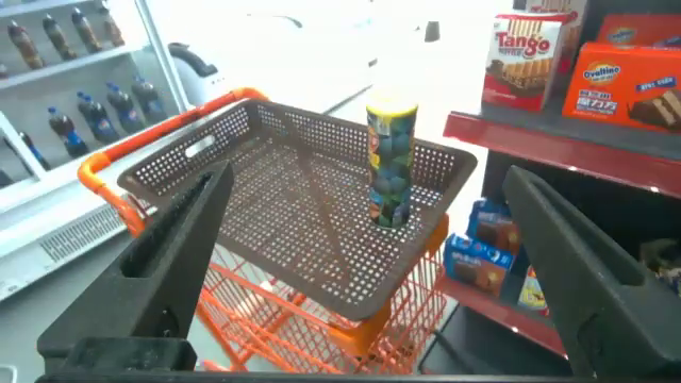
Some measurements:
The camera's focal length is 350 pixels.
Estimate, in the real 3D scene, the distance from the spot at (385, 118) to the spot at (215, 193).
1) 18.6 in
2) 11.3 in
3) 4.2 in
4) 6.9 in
2
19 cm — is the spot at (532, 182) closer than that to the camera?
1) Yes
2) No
1
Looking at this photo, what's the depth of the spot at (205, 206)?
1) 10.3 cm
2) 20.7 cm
1
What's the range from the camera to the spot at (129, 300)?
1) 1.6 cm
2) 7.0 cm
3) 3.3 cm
2
